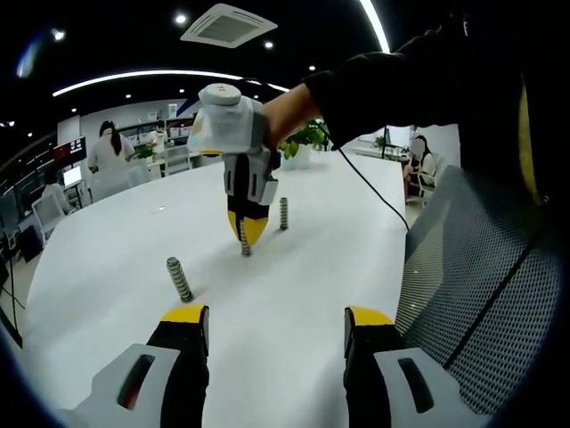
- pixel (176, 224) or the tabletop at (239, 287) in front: The tabletop at (239, 287).
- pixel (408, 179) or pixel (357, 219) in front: Pixel (357, 219).
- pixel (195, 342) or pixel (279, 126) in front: Pixel (195, 342).
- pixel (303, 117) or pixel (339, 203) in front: Pixel (303, 117).
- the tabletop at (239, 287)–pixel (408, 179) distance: 344.9 cm.
